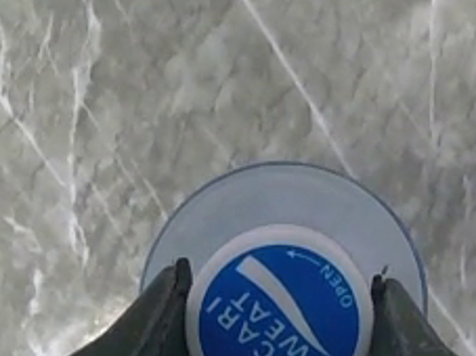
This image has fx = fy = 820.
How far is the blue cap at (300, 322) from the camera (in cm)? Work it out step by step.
True size ≈ 2.8 cm
Endpoints: (187, 322), (372, 322)
Size in pixels = 372 - 187 = 185 px
Distance = focal length * true size / size in pixels = 820 * 2.8 / 185 = 12.4 cm
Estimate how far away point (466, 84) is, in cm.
34.8
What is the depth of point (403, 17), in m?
0.35
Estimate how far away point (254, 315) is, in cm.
12.1
